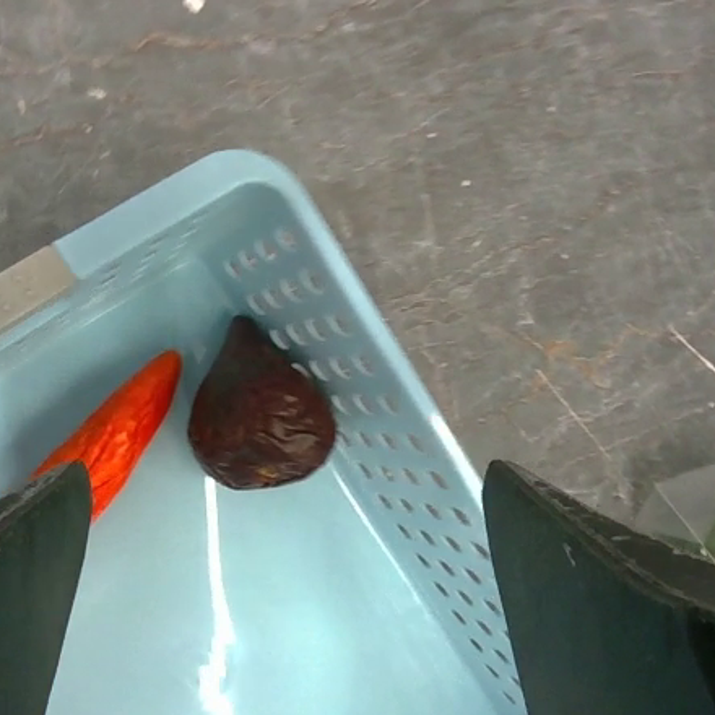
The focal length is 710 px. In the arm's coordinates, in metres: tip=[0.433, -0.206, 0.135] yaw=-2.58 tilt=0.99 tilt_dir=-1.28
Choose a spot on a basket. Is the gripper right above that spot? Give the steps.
Basket: pixel (286, 645)
Where the gripper would land: (170, 458)
Gap right in the picture ~ 0.046 m
Gap up in the picture ~ -0.075 m
Picture right, in the arm's axes = (cos(yaw), sin(yaw)) = (cos(-2.58), sin(-2.58)) = (-0.846, -0.533)
Picture up, in the arm's axes = (-sin(yaw), cos(yaw)) = (0.533, -0.846)
Move = gap right * picture right + gap up * picture up = 0.046 * (-0.846, -0.533) + (-0.075) * (0.533, -0.846) = (-0.079, 0.039) m
Goal = tip + move = (0.433, -0.206) + (-0.079, 0.039) = (0.354, -0.167) m
Length of the move = sqrt((-0.079)**2 + 0.039**2) = 0.088 m
Lined up (within 0.02 m)? 0.088 >= 0.02, so no
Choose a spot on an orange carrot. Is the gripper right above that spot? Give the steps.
Orange carrot: pixel (109, 442)
Where the gripper would land: (170, 458)
Gap right in the picture ~ -0.025 m
Gap up in the picture ~ 0.007 m
Picture right, in the arm's axes = (cos(yaw), sin(yaw)) = (cos(-2.58), sin(-2.58)) = (-0.846, -0.533)
Picture up, in the arm's axes = (-sin(yaw), cos(yaw)) = (0.533, -0.846)
Move = gap right * picture right + gap up * picture up = -0.025 * (-0.846, -0.533) + 0.007 * (0.533, -0.846) = (0.025, 0.007) m
Goal = tip + move = (0.433, -0.206) + (0.025, 0.007) = (0.458, -0.199) m
Length of the move = sqrt(0.025**2 + 0.007**2) = 0.026 m
Lined up (within 0.02 m)? 0.026 >= 0.02, so no
